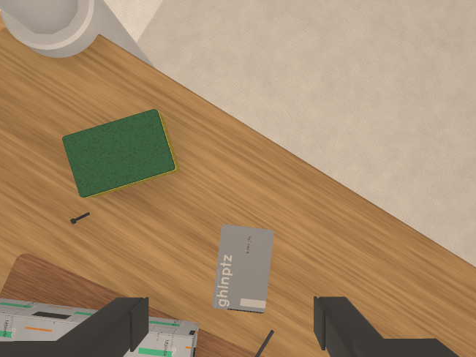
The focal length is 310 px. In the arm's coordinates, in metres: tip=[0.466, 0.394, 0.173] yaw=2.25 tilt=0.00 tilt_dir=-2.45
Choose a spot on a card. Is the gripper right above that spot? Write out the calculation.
Card: at (243, 268)
Going straight down, the gripper lands at: (245, 247)
Error right in the picture ≈ -0.003 m
Error up in the picture ≈ -0.021 m
Picture right, in the arm's axes = (cos(yaw), sin(yaw)) = (cos(2.25), sin(2.25)) = (-0.628, 0.778)
Picture up, in the arm's axes = (-sin(yaw), cos(yaw)) = (-0.778, -0.628)
Move = error right × picture right + error up × picture up = -0.003 × (-0.628, 0.778) + (-0.021) × (-0.778, -0.628) = (0.018, 0.011) m
Target = tip + move = (0.466, 0.394) + (0.018, 0.011) = (0.484, 0.405) m
Length of the move = √(0.018² + 0.011²) = 0.021 m
Lined up (within 0.02 m)? 0.021 ≥ 0.02, so no
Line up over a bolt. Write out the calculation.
Bolt: at (79, 218)
Going straight down, the gripper lands at: (245, 247)
Error right in the picture ≈ -0.166 m
Error up in the picture ≈ 0.031 m
Picture right, in the arm's axes = (cos(yaw), sin(yaw)) = (cos(2.25), sin(2.25)) = (-0.628, 0.778)
Picture up, in the arm's axes = (-sin(yaw), cos(yaw)) = (-0.778, -0.628)
Move = error right × picture right + error up × picture up = -0.166 × (-0.628, 0.778) + 0.031 × (-0.778, -0.628) = (0.080, -0.149) m
Target = tip + move = (0.466, 0.394) + (0.080, -0.149) = (0.546, 0.245) m
Length of the move = √(0.080² + (-0.149)²) = 0.169 m
Lined up to begin with (within 0.02 m)? 0.169 ≥ 0.02, so no
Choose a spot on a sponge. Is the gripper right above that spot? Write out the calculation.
Sponge: at (121, 153)
Going straight down, the gripper lands at: (245, 247)
Error right in the picture ≈ -0.116 m
Error up in the picture ≈ 0.092 m
Picture right, in the arm's axes = (cos(yaw), sin(yaw)) = (cos(2.25), sin(2.25)) = (-0.628, 0.778)
Picture up, in the arm's axes = (-sin(yaw), cos(yaw)) = (-0.778, -0.628)
Move = error right × picture right + error up × picture up = -0.116 × (-0.628, 0.778) + 0.092 × (-0.778, -0.628) = (0.001, -0.148) m
Target = tip + move = (0.466, 0.394) + (0.001, -0.148) = (0.467, 0.246) m
Length of the move = √(0.001² + (-0.148)²) = 0.148 m
Lined up (within 0.02 m)? 0.148 ≥ 0.02, so no
